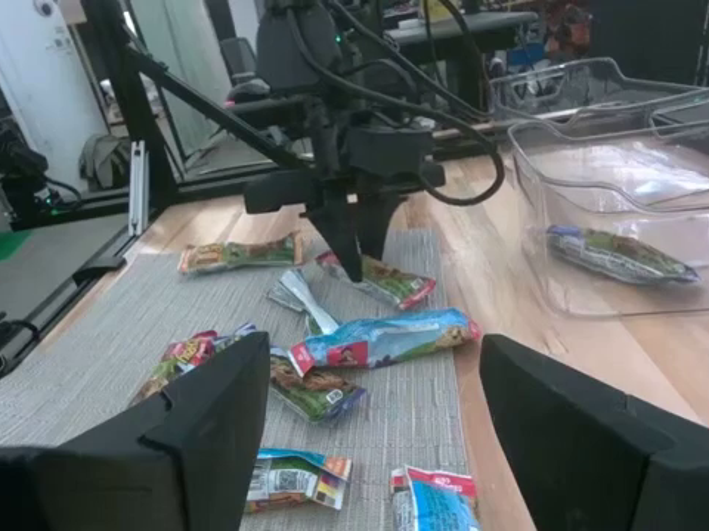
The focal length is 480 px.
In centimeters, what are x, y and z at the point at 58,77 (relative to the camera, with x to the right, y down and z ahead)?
(-225.2, -143.1, 350.8)

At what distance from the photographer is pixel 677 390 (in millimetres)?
285

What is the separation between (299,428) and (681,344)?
0.251m

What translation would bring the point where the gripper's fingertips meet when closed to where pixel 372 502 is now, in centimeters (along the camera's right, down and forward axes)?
(0.4, 10.4, 13.8)

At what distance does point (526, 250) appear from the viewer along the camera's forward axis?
447 mm

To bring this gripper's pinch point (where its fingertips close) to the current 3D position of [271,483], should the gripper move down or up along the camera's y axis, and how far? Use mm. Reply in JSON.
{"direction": "down", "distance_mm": 94}

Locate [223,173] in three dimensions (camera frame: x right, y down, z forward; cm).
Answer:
(-21.9, -15.4, 79.1)

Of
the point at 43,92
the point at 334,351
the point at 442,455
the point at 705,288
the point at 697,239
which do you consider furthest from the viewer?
the point at 43,92

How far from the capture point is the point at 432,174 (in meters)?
0.450

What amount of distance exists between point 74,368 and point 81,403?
5.7cm

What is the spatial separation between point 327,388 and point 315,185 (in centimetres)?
17.2

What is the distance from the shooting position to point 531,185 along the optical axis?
40.3cm

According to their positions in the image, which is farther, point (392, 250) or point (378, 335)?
point (392, 250)

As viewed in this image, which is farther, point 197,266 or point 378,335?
point 197,266

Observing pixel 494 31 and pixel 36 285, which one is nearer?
pixel 36 285

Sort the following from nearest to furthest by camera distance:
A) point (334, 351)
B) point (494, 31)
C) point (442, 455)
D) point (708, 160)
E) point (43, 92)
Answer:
point (442, 455)
point (334, 351)
point (708, 160)
point (494, 31)
point (43, 92)

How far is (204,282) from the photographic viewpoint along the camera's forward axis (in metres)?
0.499

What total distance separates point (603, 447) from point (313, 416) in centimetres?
23.6

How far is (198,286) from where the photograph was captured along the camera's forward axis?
0.491m

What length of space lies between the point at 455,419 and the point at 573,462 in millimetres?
223

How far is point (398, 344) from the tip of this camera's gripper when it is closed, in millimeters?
226

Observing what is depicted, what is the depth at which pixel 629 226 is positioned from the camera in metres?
0.438

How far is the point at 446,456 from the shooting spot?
0.266 metres

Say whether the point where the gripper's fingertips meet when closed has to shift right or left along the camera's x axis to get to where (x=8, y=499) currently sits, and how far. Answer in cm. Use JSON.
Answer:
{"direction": "left", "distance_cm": 3.1}

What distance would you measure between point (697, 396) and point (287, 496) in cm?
23.6

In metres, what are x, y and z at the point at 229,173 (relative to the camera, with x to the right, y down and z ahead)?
(-0.208, -0.153, 0.787)

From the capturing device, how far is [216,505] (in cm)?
7.1
